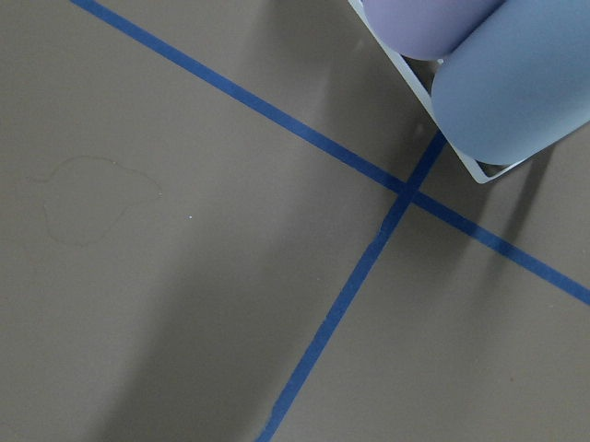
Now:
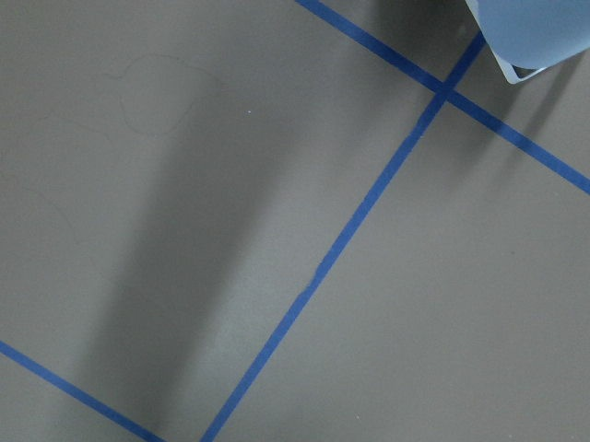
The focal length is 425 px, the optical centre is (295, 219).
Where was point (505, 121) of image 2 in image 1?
[479, 223]
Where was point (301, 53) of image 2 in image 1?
[250, 155]
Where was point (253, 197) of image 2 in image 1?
[193, 317]
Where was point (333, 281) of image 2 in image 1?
[292, 424]
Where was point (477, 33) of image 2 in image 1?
[436, 132]
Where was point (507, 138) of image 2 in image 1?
[485, 242]
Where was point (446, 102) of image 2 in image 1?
[411, 204]
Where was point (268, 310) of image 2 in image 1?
out of view
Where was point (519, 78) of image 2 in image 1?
[487, 177]
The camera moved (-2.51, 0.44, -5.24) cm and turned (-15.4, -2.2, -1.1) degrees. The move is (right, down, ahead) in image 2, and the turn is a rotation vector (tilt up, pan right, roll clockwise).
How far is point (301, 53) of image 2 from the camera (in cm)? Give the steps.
Match in image 1: (250, 155)
Lens distortion: small
With the camera's turn undone = (250, 155) rotated by (15.4, 2.2, 1.1) degrees = (266, 30)
Parallax in x = 266 − 301 = -35 px
Pixels from centre = 266 − 295 = -29 px
Depth = (focal length × move right − pixels from centre × move ahead) ÷ parallax = (425 × (-2.51) − (-29) × (-5.24)) ÷ (-35) = (-1066.75 − 151.96) ÷ (-35) = -1218.71 ÷ (-35) = 34.8 cm
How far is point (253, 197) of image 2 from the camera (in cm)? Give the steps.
Match in image 1: (193, 317)
Lens distortion: small
With the camera's turn undone = (193, 317) rotated by (15.4, 2.2, 1.1) degrees = (212, 199)
Parallax in x = 212 − 253 = -41 px
Pixels from centre = 212 − 295 = -83 px
Depth = (focal length × move right − pixels from centre × move ahead) ÷ parallax = (425 × (-2.51) − (-83) × (-5.24)) ÷ (-41) = (-1066.75 − 434.92) ÷ (-41) = -1501.67 ÷ (-41) = 36.6 cm
